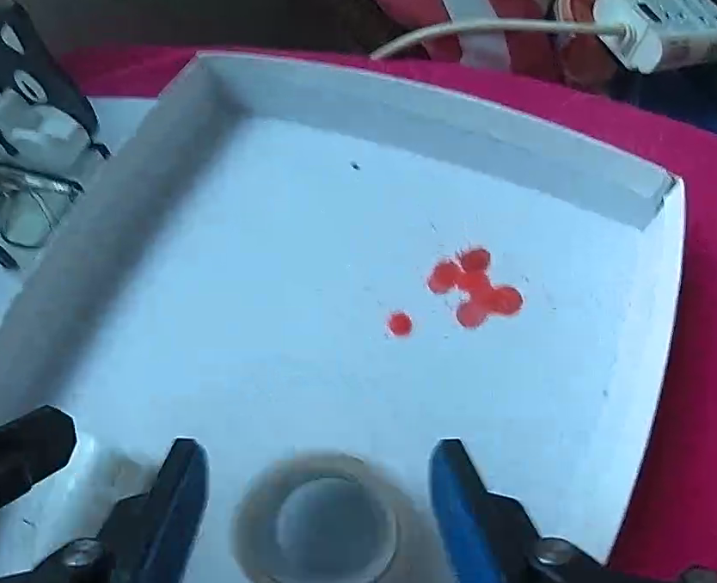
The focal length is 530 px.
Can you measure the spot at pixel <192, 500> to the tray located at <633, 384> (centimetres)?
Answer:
15.7
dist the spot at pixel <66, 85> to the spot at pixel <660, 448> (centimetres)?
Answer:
32.7
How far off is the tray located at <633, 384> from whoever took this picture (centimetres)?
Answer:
17.6
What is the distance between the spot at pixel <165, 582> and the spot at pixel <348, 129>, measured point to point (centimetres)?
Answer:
23.3
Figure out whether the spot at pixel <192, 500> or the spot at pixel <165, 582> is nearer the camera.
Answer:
spot at pixel <165, 582>
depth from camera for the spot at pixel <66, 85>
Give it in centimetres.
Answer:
23.0
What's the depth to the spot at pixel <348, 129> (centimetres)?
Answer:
26.5
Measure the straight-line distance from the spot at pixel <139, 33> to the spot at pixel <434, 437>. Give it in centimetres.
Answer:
49.9
